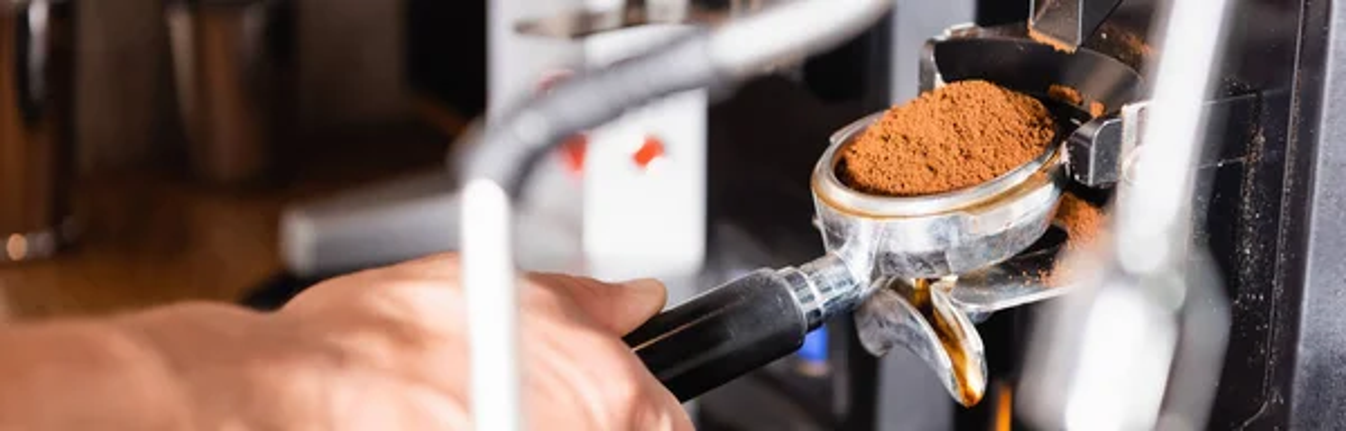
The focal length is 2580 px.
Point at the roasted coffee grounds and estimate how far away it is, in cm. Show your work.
Location: (947, 140)
Endpoints: (837, 169), (1051, 115)
Span in pixels = sqrt((1051 - 837)**2 + (169 - 115)**2) = 221 px
Physical span ~ 6.0 cm
Depth = focal length * physical span / span in pixels = 2580 * 6.0 / 221 = 70.0 cm
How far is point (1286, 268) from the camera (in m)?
0.701
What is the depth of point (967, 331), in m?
0.702
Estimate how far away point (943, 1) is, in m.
0.847
